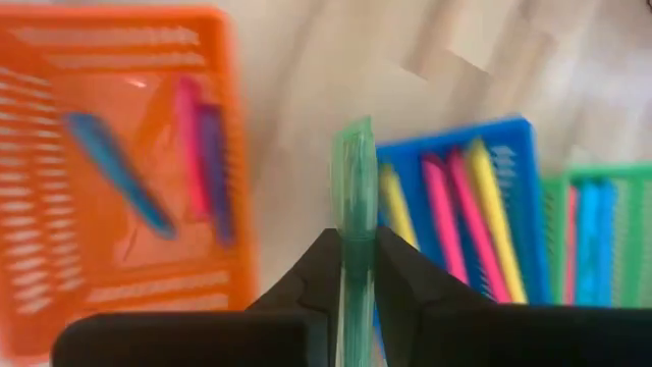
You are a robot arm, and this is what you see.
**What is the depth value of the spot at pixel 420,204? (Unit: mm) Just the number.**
240

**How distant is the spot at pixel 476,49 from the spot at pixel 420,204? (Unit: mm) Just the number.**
122

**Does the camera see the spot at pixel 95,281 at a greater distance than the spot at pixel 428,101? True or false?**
false

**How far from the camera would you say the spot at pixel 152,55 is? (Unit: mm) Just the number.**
178

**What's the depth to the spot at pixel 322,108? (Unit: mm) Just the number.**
221

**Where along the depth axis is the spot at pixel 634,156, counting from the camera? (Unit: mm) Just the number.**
284

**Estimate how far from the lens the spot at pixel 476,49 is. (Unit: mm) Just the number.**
242

